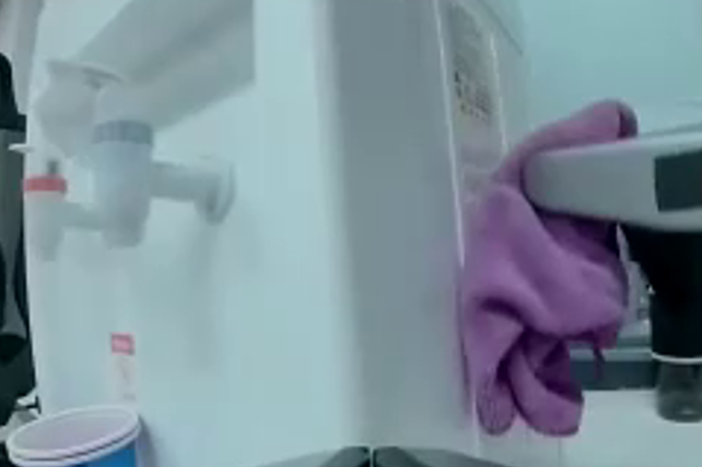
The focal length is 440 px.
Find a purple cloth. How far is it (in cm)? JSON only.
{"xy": [544, 277], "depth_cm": 16.5}
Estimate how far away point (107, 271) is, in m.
0.253
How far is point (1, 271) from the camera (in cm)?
87.0
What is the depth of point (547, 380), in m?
0.170
